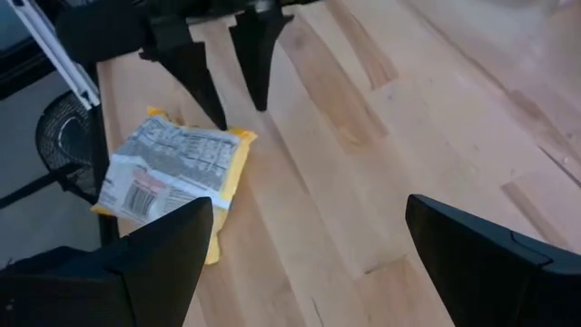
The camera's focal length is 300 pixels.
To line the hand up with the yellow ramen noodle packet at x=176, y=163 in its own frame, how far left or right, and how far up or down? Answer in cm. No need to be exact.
The gripper should go 11 centimeters to the left and 4 centimeters down.
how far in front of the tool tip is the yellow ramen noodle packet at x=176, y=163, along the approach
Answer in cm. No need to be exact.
The yellow ramen noodle packet at x=176, y=163: 14 centimeters.
